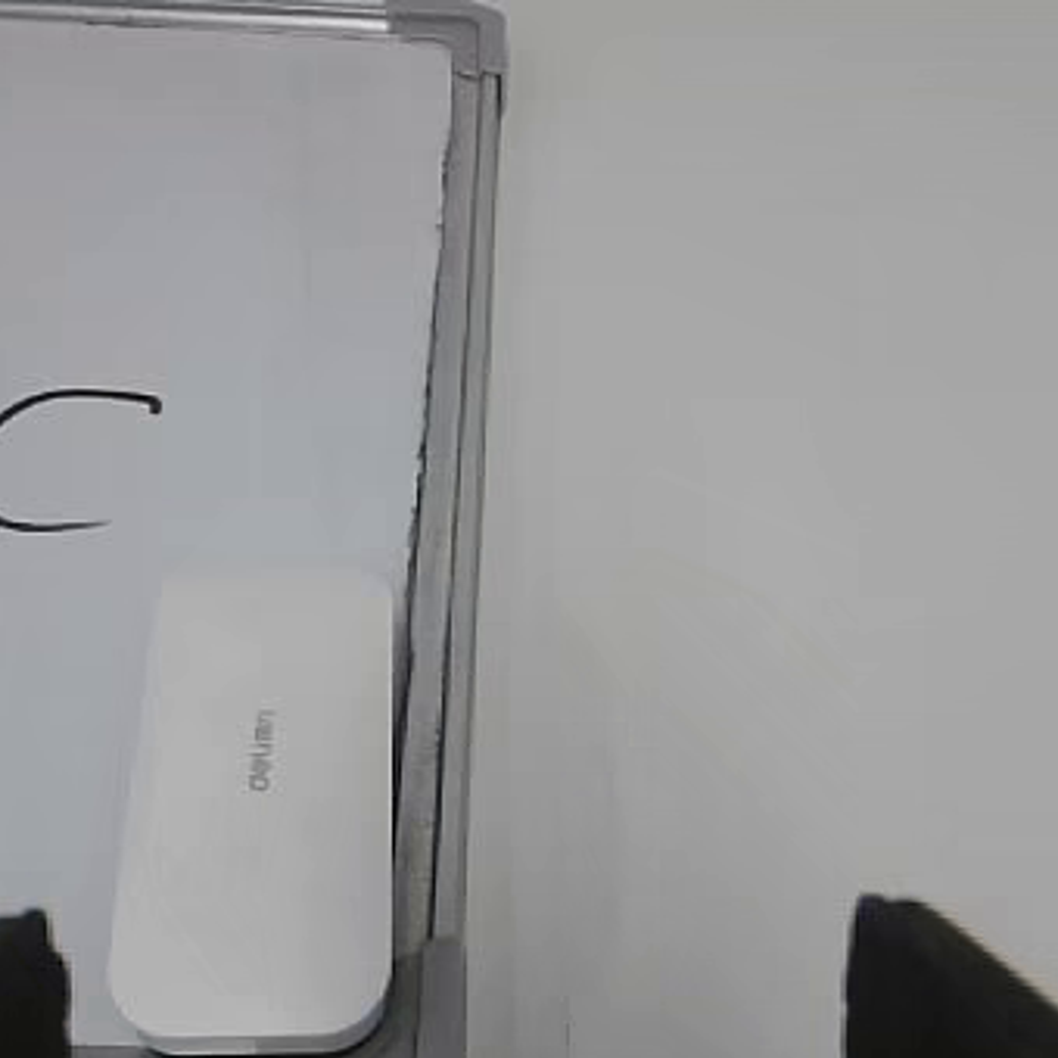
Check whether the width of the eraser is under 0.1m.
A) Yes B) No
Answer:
A)
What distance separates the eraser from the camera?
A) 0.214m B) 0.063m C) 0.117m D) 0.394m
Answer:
D)
